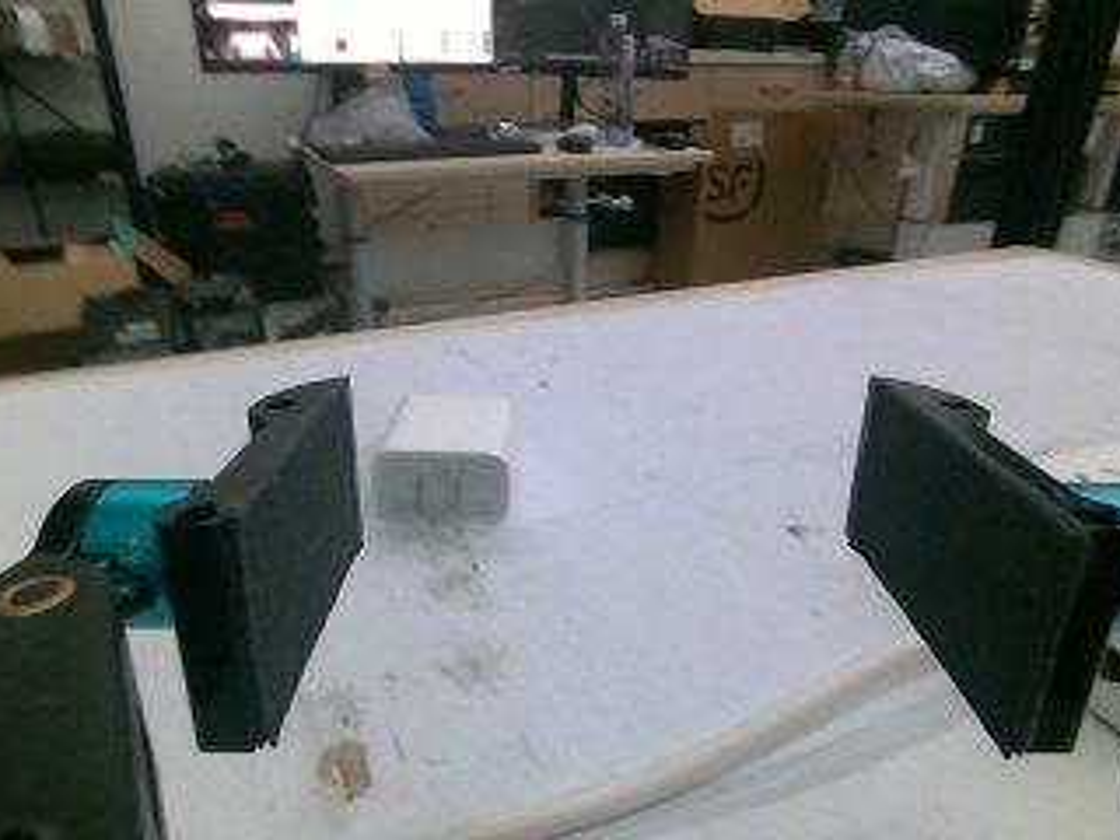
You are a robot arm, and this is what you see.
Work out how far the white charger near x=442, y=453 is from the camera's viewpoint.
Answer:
~10.2 in
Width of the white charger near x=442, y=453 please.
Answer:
~1.8 in
